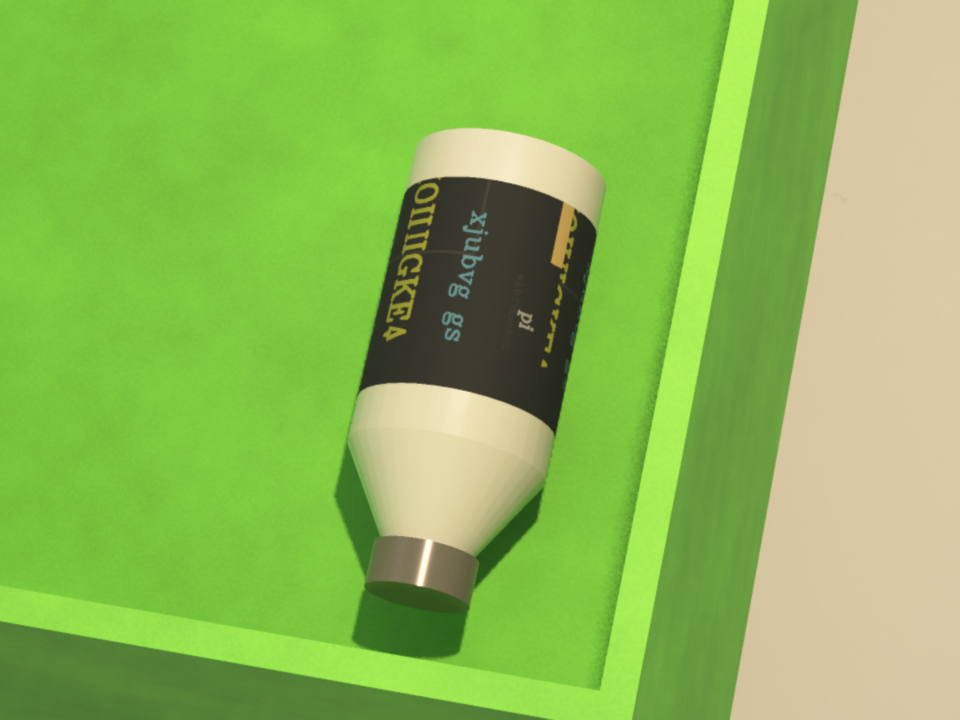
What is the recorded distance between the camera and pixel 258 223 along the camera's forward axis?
2.643ft

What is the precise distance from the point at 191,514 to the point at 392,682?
0.26 meters

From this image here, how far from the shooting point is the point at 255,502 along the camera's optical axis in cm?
77.5

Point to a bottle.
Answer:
(470, 354)

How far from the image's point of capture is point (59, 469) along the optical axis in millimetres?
787

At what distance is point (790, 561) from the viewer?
29.52 inches

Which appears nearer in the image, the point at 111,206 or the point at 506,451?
the point at 506,451

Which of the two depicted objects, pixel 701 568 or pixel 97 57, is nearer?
pixel 701 568

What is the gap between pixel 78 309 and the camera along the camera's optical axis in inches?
31.67

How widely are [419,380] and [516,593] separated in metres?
0.08

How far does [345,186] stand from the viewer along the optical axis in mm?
806

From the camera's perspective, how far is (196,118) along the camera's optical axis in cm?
82.1

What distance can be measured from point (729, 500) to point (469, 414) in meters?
0.10

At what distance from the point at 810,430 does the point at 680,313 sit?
226mm

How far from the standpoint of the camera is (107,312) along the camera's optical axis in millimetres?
803

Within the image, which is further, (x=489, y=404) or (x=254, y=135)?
(x=254, y=135)

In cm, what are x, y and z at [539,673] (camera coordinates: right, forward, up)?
(1.7, 74.6, -8.9)

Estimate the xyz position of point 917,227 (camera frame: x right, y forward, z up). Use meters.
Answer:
(0.130, 0.778, 0.039)
